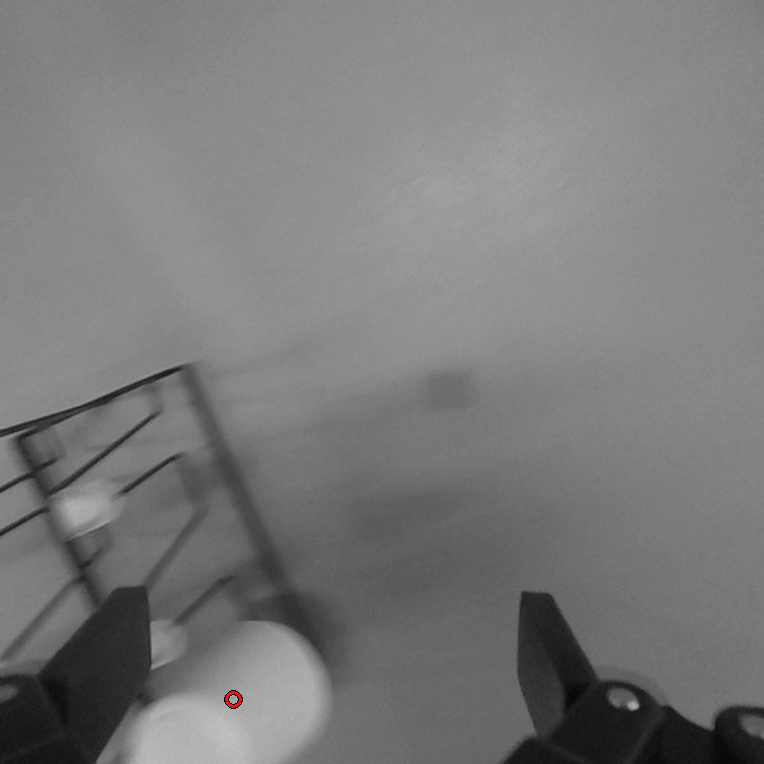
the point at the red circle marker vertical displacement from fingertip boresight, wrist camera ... Down: 11.1 centimeters
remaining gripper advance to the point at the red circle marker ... 12.6 centimeters
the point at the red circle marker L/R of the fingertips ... Left
